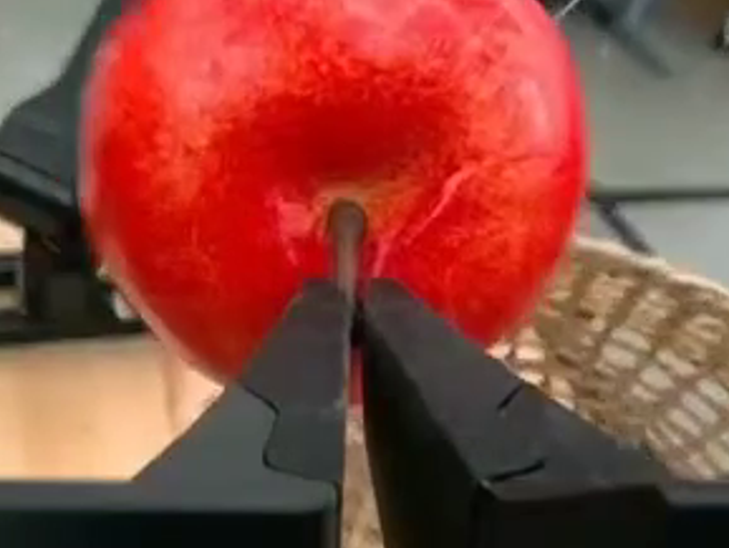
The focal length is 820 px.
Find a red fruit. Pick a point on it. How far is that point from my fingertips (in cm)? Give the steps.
Where the fingertips would meet: pixel (343, 309), depth ≈ 10.9 cm
Red fruit: pixel (331, 64), depth ≈ 11.6 cm
Forward = object depth - fingertip depth = 11.6 - 10.9 = 0.7 cm
Right of the fingertips ≈ -0.1 cm
Down from the fingertips ≈ -3.4 cm
Total distance = √(forward² + right² + down²) = √(0.7² + (-0.1)² + (-3.4)²) = 3.5 cm
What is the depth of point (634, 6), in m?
3.07
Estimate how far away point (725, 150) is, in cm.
253.3
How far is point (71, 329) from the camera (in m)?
0.55
